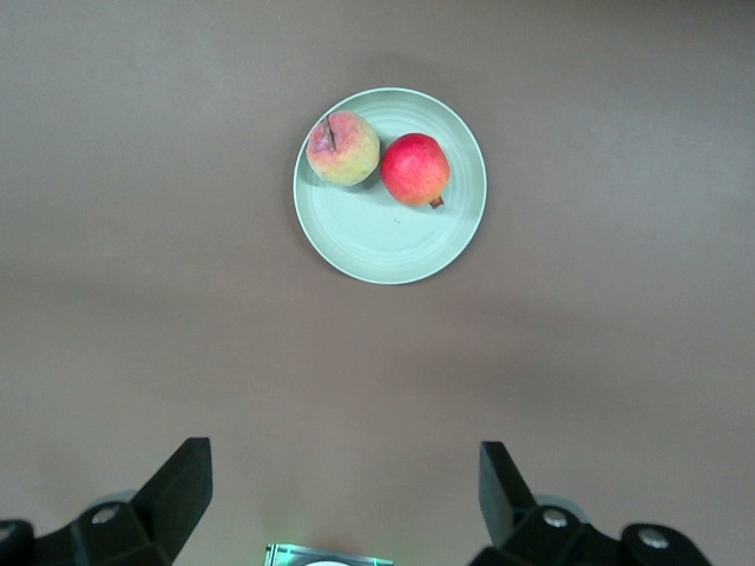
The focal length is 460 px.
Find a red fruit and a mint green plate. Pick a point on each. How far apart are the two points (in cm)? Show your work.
Red fruit: at (415, 170), depth ≈ 48.4 cm
Mint green plate: at (375, 238), depth ≈ 57.0 cm
Gap across the image ≈ 7.7 cm
Depth gap = 57.0 - 48.4 = 8.6 cm
Total distance = √(gap across the image² + depth gap²) = √(7.7² + 8.6²) = 11.5 cm
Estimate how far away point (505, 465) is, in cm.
12.9
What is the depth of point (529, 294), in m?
0.593
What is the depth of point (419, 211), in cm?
56.4
